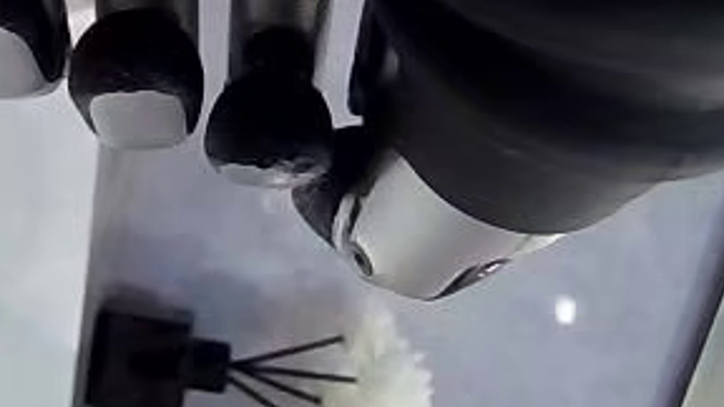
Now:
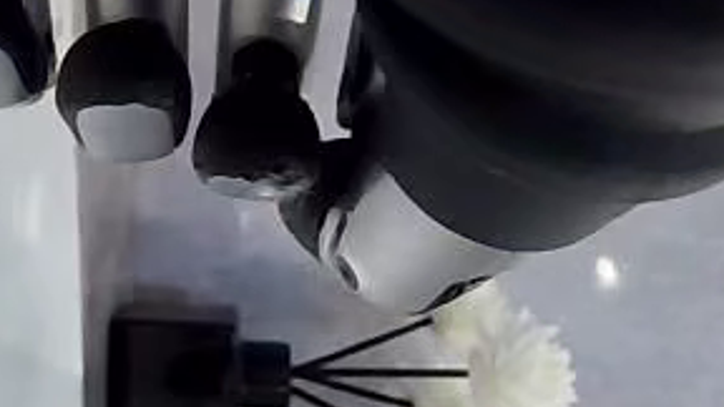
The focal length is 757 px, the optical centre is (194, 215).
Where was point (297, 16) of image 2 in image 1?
moved
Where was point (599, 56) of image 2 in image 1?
on the gripper
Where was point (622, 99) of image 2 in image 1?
on the gripper
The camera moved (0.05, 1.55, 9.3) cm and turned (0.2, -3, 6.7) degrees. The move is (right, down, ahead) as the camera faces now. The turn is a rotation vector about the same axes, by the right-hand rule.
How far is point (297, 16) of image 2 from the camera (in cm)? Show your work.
Same point in image 1: it moved, so can't triangulate
Estimated depth ≈ 12.4 cm
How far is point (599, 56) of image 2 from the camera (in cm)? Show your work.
Same point in image 1: it moves with the camera, so can't triangulate
Estimated depth ≈ 6.1 cm
